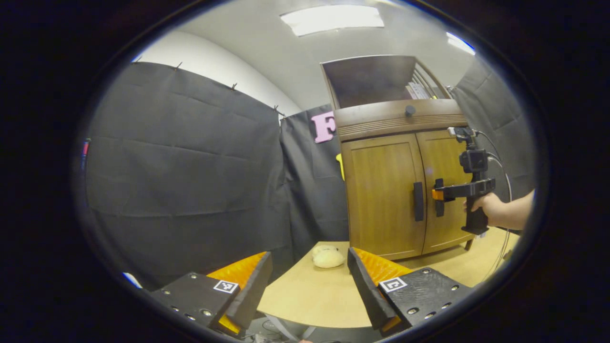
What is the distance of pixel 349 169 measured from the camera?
42.5cm

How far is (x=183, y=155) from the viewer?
71.1 cm

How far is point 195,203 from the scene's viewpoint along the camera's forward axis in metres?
0.727

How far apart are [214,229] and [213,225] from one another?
0.036m

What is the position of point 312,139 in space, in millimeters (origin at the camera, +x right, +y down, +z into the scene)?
(59, -312, 1237)

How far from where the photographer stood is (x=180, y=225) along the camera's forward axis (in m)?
0.606

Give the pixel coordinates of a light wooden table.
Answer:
[310,295]

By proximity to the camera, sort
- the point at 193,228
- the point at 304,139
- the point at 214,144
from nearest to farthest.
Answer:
the point at 193,228
the point at 214,144
the point at 304,139

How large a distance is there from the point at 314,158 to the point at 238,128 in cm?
70.2

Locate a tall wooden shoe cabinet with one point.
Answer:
(404, 180)

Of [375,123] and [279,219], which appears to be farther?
[279,219]

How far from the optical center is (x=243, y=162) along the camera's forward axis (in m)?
1.121

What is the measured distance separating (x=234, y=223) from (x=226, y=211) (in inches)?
4.37

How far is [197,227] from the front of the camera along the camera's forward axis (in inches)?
27.34

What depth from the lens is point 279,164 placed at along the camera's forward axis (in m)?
1.383

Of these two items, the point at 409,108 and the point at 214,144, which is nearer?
the point at 409,108

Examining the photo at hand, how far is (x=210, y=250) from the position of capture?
2.320 feet

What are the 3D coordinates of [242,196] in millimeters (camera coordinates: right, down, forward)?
(-459, 191, 1035)

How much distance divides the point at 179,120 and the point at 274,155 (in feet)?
2.996
